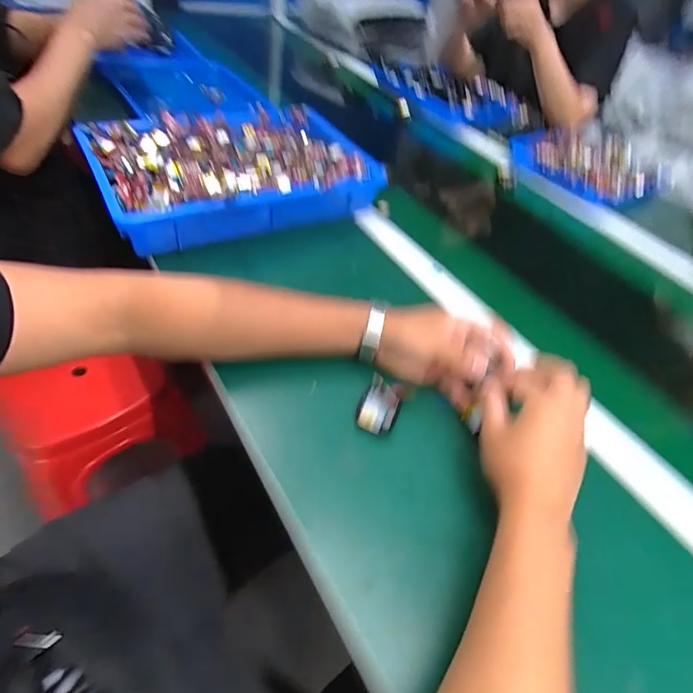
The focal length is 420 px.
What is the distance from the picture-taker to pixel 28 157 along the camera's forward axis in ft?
2.001

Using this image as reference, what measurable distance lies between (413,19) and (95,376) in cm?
138.2

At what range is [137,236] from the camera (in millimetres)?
474

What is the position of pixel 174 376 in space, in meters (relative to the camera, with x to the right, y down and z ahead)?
(-0.325, 0.056, 0.784)

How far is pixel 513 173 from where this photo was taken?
0.804 meters

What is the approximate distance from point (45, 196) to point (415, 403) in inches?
28.69

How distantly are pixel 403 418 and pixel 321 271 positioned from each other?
269 millimetres

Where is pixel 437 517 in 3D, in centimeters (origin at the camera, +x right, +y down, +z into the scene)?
(7.6, 14.3, 34.9)

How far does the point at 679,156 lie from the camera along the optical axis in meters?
1.321

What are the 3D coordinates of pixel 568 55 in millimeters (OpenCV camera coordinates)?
(506, -664, 949)

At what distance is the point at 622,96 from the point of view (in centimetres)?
132.0

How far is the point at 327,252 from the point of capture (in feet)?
1.871

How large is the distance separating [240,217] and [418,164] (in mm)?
716

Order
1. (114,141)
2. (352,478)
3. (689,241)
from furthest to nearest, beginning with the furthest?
(689,241)
(114,141)
(352,478)

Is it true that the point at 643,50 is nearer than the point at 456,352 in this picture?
No

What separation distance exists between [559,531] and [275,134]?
0.651 metres

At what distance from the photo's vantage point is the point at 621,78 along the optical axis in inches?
51.21

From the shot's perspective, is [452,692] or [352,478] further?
[352,478]

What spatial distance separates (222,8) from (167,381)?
1.720 meters

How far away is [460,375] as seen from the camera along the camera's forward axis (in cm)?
40.6

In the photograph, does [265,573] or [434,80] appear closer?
[265,573]

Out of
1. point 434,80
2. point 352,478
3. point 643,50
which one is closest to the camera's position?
point 352,478

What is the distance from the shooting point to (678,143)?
4.328 feet
